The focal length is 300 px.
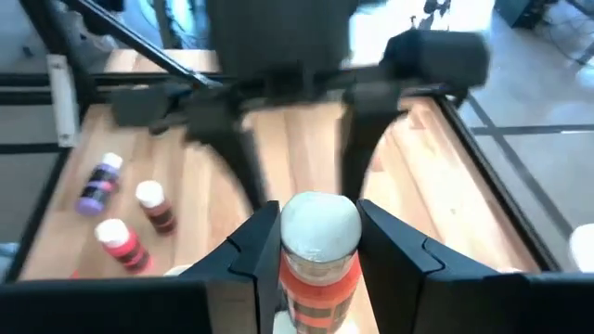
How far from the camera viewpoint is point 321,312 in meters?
0.114

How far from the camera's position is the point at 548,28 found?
2.852 meters

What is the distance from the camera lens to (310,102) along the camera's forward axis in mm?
163

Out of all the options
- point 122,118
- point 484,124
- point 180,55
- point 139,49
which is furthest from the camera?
point 484,124

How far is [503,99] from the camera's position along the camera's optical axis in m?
2.151

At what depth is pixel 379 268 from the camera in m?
0.084

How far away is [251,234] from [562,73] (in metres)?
3.302

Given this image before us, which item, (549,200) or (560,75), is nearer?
(549,200)

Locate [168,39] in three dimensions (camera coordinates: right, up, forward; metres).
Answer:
(-0.671, 0.657, 1.584)

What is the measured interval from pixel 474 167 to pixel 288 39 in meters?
0.591

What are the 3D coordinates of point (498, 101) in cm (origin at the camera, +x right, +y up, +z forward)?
(144.4, 44.5, 213.1)

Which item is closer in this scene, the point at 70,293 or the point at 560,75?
the point at 70,293

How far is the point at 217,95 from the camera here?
0.150 m

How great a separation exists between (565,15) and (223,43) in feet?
12.999

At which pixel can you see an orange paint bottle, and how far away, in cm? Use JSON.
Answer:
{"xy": [320, 278], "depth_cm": 9.9}

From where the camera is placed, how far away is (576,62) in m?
2.573

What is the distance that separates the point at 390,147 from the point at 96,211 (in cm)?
50.3

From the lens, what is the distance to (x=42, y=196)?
1.484 feet

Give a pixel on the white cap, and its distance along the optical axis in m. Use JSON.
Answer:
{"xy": [320, 223], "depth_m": 0.096}
